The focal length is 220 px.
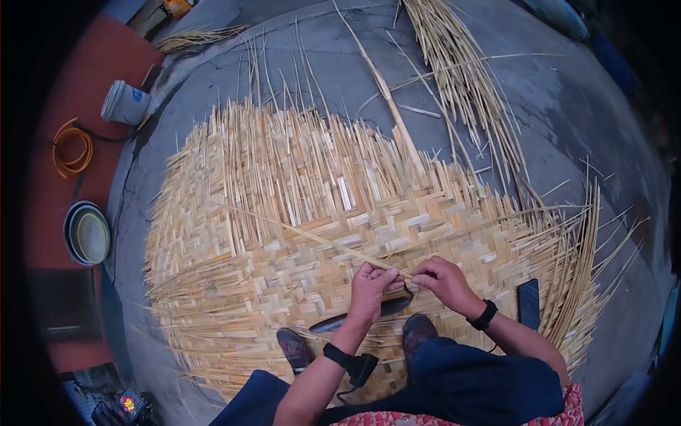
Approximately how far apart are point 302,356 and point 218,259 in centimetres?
41.6

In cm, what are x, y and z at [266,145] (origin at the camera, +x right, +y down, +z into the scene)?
(-28.1, -25.1, 62.0)

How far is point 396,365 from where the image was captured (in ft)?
1.67

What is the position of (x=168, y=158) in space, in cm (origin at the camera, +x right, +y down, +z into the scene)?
(-89.5, -31.6, 72.2)

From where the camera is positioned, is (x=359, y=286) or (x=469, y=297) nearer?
(x=469, y=297)

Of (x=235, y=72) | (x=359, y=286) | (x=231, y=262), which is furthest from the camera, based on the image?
(x=235, y=72)

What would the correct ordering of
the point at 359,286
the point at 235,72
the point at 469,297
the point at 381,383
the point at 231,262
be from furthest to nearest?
the point at 235,72 > the point at 231,262 > the point at 381,383 > the point at 359,286 > the point at 469,297

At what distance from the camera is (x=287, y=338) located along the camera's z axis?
0.51m

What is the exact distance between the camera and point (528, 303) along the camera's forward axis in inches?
17.39

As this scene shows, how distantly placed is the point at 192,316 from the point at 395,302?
0.79 metres

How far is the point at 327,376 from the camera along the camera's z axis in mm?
311

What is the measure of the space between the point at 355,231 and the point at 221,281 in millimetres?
488

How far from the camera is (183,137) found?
74.0 cm

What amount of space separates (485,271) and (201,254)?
35.91 inches

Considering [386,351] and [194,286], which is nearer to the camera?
[386,351]

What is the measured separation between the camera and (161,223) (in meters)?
0.71

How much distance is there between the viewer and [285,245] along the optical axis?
1.883ft

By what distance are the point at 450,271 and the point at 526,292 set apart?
33.9 centimetres

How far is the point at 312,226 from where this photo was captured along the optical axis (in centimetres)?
55.5

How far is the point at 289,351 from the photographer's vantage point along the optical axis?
503mm

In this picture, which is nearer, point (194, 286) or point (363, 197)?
point (363, 197)

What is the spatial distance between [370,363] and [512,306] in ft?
1.41

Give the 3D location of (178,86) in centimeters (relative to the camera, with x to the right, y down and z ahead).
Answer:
(-125.1, -98.2, 91.1)
